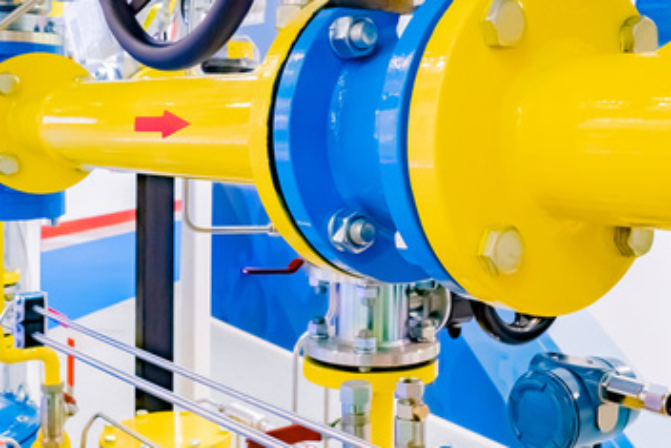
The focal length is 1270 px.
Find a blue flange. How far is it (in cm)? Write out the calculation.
Location: (353, 140)
Opposite edges: (349, 10), (361, 273)
Size in pixels = sqrt((361 - 349)^2 + (273 - 10)^2) = 263 px
True size ≈ 19.2 cm
Depth = focal length * true size / size in pixels = 1270 * 19.2 / 263 = 92.7 cm
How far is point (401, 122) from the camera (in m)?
0.836
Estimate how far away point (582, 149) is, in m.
0.814
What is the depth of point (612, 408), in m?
1.287
